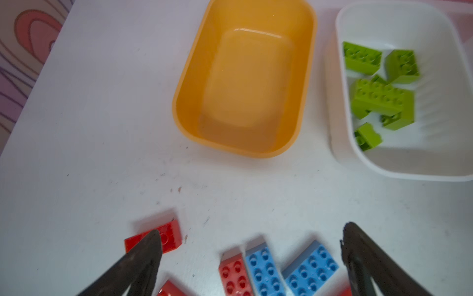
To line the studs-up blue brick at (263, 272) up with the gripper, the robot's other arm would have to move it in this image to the left.
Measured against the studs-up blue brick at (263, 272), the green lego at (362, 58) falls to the right in the image.
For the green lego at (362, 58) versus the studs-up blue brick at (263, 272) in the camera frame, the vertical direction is up.
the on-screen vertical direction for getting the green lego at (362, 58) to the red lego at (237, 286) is down
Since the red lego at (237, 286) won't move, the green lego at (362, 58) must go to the left in the image to meet it.
